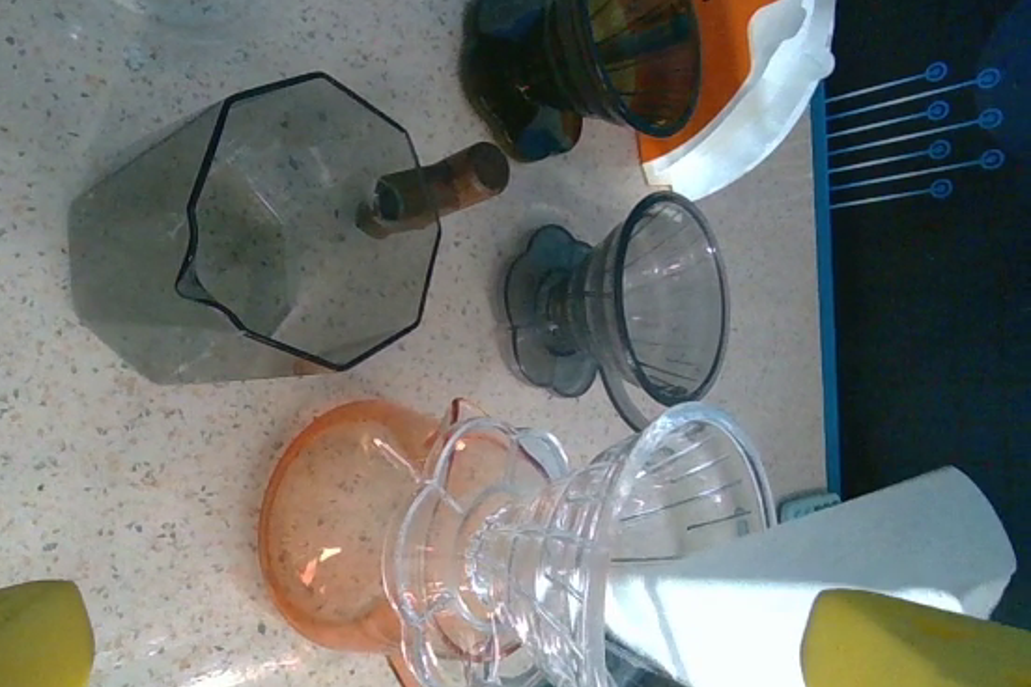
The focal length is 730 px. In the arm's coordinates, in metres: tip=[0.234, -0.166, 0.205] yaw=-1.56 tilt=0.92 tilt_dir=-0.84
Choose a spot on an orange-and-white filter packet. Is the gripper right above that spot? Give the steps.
Orange-and-white filter packet: at (751, 4)
Going straight down, the gripper lands at: (25, 494)
Error right in the image ≈ 0.339 m
Error up in the image ≈ 0.262 m
Image right, in the arm's axes = (cos(yaw), sin(yaw)) = (cos(-1.56), sin(-1.56)) = (0.011, -1.000)
Image up, in the arm's axes = (-sin(yaw), cos(yaw)) = (1.000, 0.011)
Move = error right × image right + error up × image up = 0.339 × (0.011, -1.000) + 0.262 × (1.000, 0.011) = (0.266, -0.336) m
Goal = tip + move = (0.234, -0.166) + (0.266, -0.336) = (0.500, -0.502) m
Distance to move = √(0.266² + (-0.336)²) = 0.429 m
Lined up (within 0.02 m)? 0.429 ≥ 0.02, so no
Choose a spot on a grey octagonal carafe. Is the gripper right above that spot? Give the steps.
Grey octagonal carafe: at (268, 247)
Going straight down, the gripper lands at: (25, 494)
Error right in the image ≈ 0.086 m
Error up in the image ≈ 0.095 m
Image right, in the arm's axes = (cos(yaw), sin(yaw)) = (cos(-1.56), sin(-1.56)) = (0.011, -1.000)
Image up, in the arm's axes = (-sin(yaw), cos(yaw)) = (1.000, 0.011)
Move = error right × image right + error up × image up = 0.086 × (0.011, -1.000) + 0.095 × (1.000, 0.011) = (0.096, -0.085) m
Goal = tip + move = (0.234, -0.166) + (0.096, -0.085) = (0.330, -0.251) m
Distance to move = √(0.096² + (-0.085)²) = 0.128 m
Lined up (within 0.02 m)? 0.128 ≥ 0.02, so no
